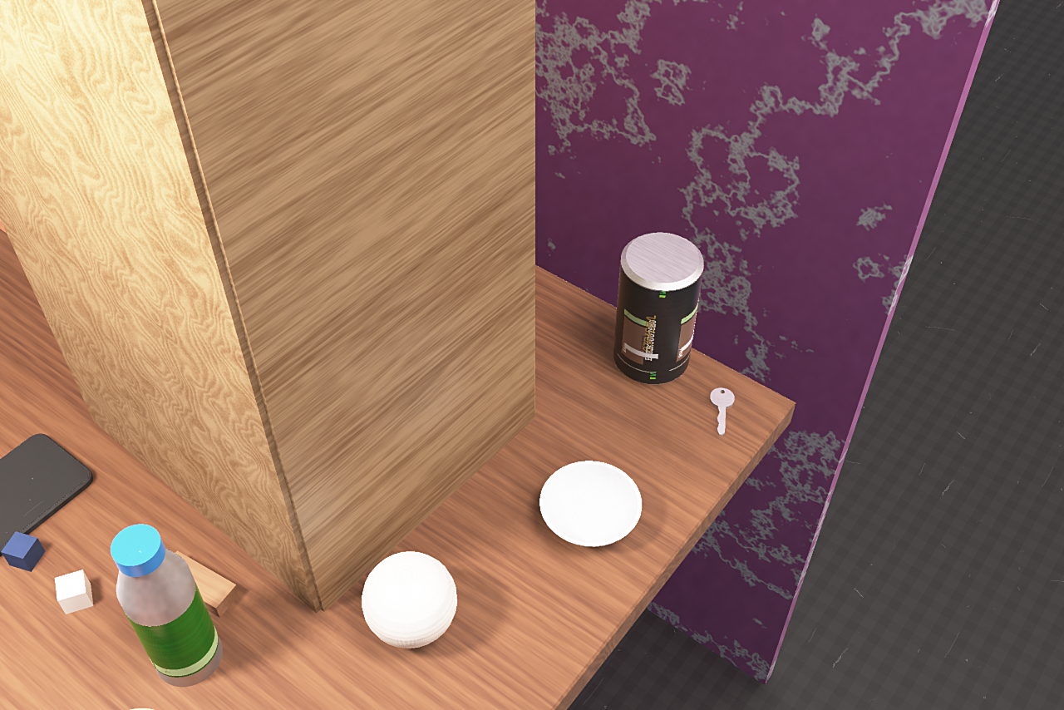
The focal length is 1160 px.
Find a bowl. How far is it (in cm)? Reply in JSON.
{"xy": [590, 503], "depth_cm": 90.2}
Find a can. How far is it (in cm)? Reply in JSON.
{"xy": [657, 307], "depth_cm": 91.0}
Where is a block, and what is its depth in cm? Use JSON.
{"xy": [23, 551], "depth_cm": 85.6}
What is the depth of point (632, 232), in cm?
123.5
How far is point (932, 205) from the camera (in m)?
2.348
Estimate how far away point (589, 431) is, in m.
0.953
